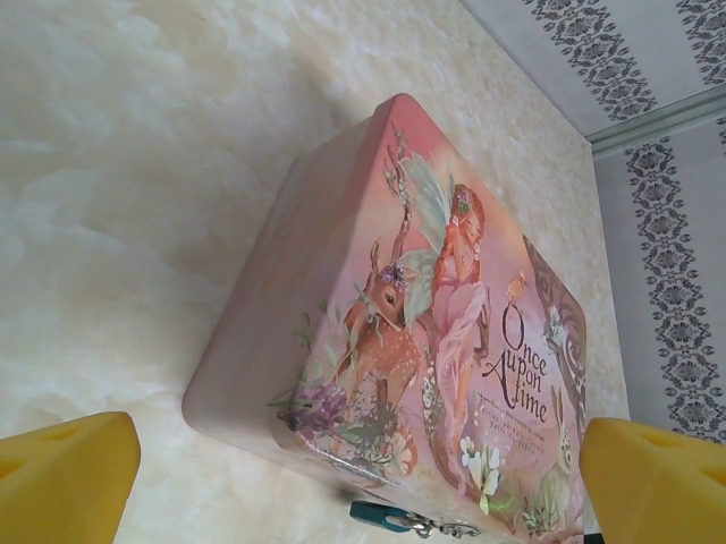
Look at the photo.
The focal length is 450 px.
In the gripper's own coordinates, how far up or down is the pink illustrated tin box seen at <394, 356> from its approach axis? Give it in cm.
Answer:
down 3.7 centimeters
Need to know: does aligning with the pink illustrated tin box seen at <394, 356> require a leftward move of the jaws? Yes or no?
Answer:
no
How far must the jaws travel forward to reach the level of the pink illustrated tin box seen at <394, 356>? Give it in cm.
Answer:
~8.0 centimeters
